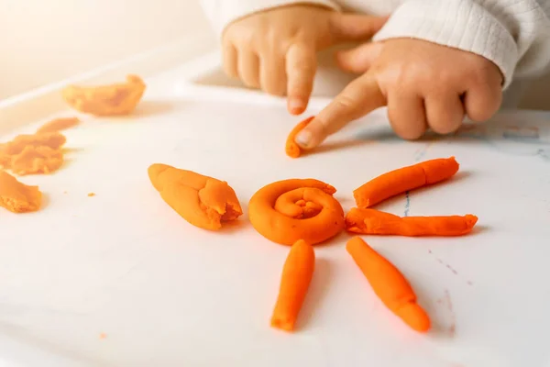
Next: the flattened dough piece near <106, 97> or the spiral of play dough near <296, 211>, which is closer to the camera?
the spiral of play dough
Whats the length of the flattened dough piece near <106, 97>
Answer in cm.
4.4 cm
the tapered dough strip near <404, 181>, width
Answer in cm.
1.0 cm
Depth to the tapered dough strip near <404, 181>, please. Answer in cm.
34.0 cm
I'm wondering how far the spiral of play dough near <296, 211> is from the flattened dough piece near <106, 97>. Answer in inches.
6.8 in
